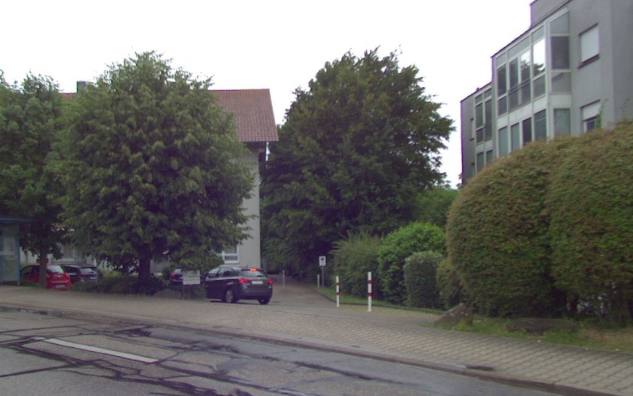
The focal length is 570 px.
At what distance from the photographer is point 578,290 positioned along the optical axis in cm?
942

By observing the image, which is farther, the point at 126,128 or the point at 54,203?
the point at 54,203

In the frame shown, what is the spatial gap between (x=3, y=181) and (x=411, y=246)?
1492cm

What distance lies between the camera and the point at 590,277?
9.16 metres

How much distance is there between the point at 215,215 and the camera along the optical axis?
17.1 meters

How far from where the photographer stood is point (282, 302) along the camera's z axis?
26432 mm

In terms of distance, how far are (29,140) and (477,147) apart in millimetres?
24847

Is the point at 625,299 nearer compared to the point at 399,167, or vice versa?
the point at 625,299

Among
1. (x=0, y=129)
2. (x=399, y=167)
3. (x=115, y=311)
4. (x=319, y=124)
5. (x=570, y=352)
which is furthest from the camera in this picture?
(x=319, y=124)

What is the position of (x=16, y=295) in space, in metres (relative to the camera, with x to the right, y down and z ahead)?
(-10.65, 3.36, 18.61)

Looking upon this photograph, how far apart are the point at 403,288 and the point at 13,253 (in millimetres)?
14540

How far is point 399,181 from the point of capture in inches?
1261

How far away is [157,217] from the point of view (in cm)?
1610

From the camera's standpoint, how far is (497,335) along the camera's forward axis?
10.0 meters

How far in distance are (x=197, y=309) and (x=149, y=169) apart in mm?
3969

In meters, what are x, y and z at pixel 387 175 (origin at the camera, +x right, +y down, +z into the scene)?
(3.78, -1.21, 32.42)

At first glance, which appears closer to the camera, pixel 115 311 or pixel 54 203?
pixel 115 311

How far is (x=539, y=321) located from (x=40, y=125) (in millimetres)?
17203

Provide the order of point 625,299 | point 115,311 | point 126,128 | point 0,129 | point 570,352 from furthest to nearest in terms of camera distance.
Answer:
point 0,129 > point 126,128 > point 115,311 > point 625,299 > point 570,352

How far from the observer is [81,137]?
16.2 m

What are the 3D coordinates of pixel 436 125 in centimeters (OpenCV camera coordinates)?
(613, -366, 3162)

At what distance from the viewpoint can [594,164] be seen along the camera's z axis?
9.55 m

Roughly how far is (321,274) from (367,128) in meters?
9.03
